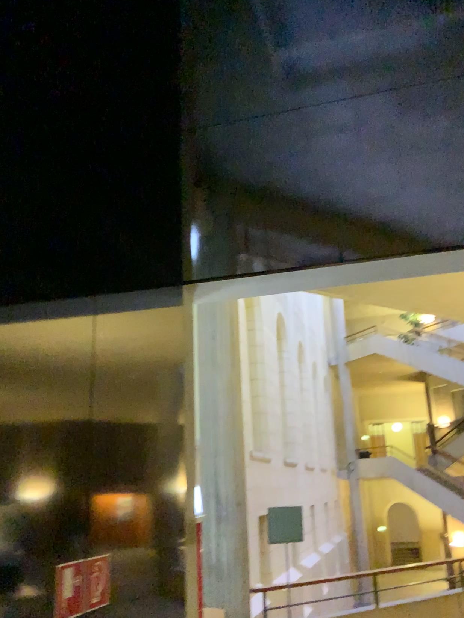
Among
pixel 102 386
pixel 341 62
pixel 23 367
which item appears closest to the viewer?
pixel 341 62

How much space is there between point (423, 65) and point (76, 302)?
46.5 inches

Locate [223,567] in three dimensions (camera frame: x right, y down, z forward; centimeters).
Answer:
(-4, 116, 271)

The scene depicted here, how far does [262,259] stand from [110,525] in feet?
5.18

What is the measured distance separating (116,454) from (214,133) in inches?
42.8

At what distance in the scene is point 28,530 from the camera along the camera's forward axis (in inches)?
59.0

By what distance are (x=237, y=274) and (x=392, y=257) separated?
75 cm

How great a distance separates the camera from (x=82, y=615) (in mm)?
1725

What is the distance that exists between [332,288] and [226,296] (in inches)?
21.6

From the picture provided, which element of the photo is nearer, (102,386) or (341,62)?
(341,62)

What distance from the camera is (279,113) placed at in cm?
167

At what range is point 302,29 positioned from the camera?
4.38ft

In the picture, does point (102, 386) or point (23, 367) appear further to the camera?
point (102, 386)

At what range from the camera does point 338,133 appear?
1786mm

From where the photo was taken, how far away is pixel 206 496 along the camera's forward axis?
9.09 ft

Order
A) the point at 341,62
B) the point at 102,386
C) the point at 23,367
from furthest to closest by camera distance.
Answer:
1. the point at 102,386
2. the point at 23,367
3. the point at 341,62

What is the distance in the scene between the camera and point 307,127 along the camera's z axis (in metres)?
1.76

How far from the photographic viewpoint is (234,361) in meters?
3.01

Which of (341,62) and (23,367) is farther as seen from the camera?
(23,367)

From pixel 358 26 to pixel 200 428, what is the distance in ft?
6.56

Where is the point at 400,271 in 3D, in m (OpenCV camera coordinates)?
(0.82, -0.18, 2.90)

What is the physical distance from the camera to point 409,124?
5.63 feet

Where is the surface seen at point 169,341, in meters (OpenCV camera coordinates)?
(-0.26, 0.14, 2.54)
